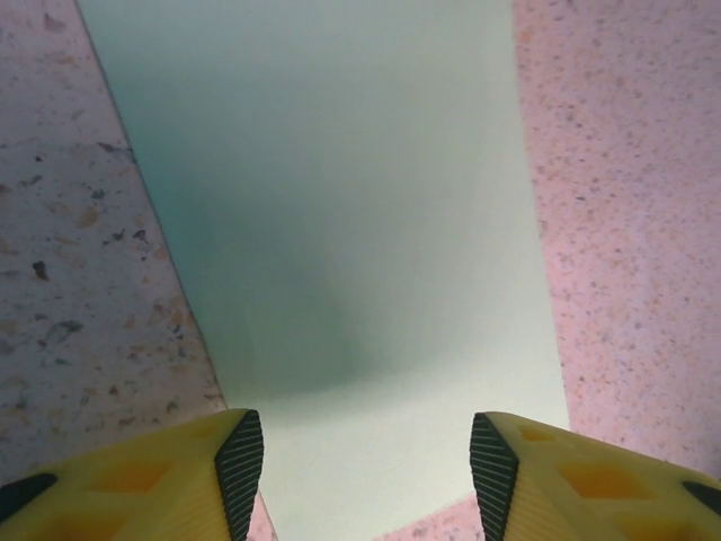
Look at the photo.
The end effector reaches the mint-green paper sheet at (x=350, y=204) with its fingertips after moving 0.4 cm left, 3.7 cm up and 4.0 cm forward.
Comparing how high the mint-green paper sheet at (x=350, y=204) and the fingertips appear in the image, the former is higher.
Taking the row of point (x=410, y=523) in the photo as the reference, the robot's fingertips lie above it.
